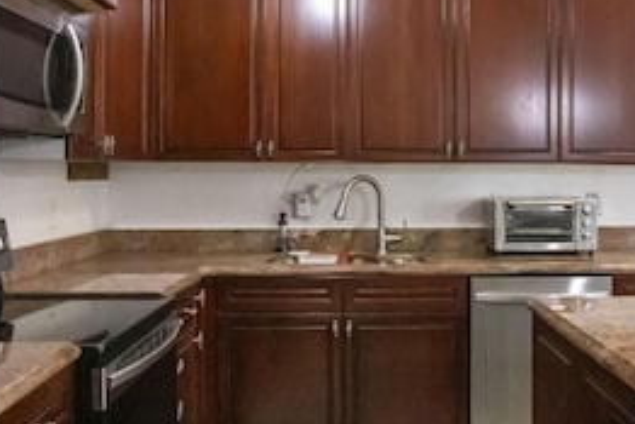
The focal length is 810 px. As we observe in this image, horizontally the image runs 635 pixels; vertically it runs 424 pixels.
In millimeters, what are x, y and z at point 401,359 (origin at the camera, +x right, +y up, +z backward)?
(367, -634, -3484)

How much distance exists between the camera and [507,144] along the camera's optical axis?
371 cm

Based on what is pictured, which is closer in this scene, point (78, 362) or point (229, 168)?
point (78, 362)

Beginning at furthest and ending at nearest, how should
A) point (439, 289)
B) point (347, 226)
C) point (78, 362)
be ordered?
point (347, 226) > point (439, 289) > point (78, 362)

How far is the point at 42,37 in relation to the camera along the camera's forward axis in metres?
2.46

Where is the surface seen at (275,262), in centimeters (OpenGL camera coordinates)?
(-18, -23, -373)

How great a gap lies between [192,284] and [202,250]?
96 centimetres

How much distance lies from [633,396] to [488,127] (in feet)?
7.49

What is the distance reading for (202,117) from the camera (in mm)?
3801

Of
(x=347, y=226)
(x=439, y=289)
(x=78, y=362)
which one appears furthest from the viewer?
(x=347, y=226)

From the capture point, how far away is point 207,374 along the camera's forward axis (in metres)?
3.47

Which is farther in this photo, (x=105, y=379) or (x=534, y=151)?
(x=534, y=151)

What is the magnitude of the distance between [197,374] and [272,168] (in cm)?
123

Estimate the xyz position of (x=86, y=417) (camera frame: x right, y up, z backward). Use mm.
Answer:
(-511, -459, -1885)

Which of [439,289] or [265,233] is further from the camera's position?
[265,233]

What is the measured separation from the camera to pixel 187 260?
12.8ft

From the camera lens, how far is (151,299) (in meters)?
2.60

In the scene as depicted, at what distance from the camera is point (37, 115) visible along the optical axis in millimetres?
2433

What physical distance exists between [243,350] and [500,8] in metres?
1.93

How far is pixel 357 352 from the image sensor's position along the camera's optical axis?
349cm

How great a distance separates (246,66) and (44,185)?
3.36 feet

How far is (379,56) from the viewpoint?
3.72 m

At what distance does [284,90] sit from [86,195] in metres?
1.04
